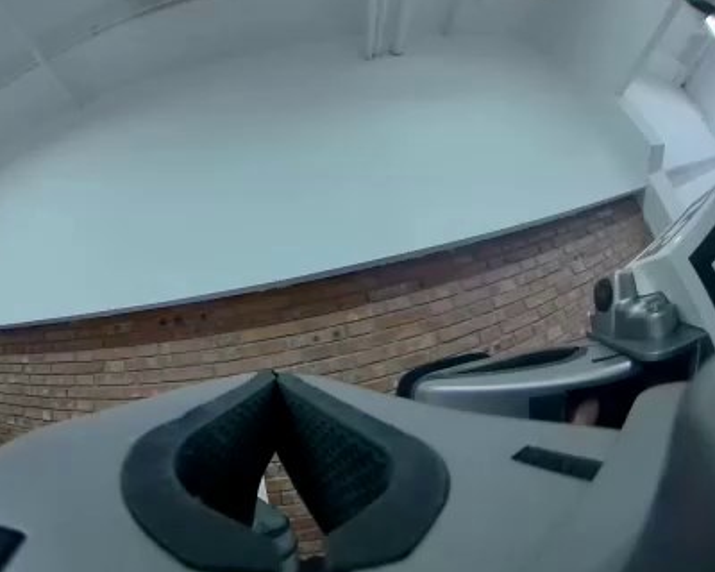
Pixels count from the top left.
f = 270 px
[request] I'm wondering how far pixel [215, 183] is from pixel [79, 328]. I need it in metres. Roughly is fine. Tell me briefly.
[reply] Pixel [79, 328] and pixel [215, 183] are 1.02 meters apart.
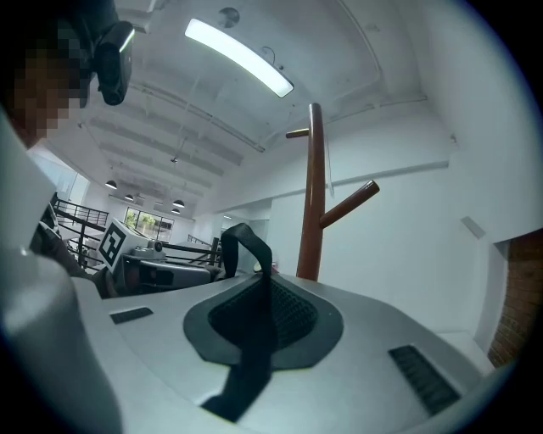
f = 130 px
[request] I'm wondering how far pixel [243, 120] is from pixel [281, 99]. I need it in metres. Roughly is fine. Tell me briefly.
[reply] Pixel [281, 99] and pixel [243, 120] are 0.85 meters apart.
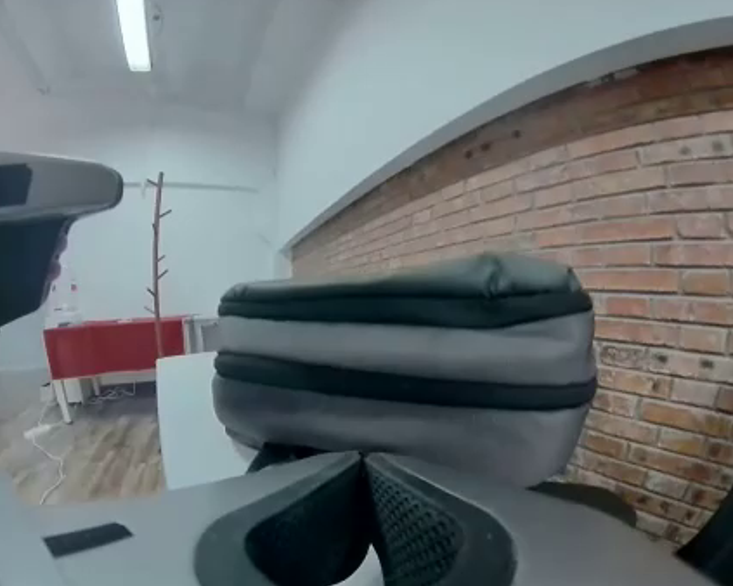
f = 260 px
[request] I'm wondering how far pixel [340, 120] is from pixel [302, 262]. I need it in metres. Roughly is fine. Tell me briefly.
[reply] Pixel [302, 262] and pixel [340, 120] are 1.37 meters apart.
